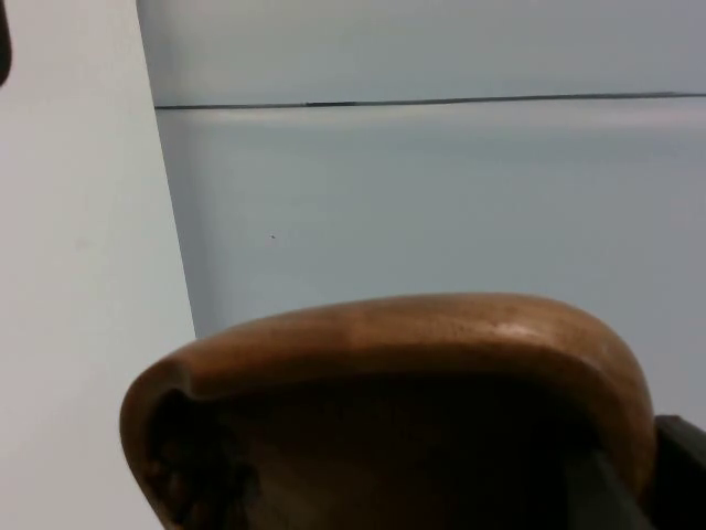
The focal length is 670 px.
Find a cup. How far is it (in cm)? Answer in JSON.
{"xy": [386, 399], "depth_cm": 12.2}
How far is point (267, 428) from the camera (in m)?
0.130
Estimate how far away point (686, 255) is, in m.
0.460
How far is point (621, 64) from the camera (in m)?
0.427
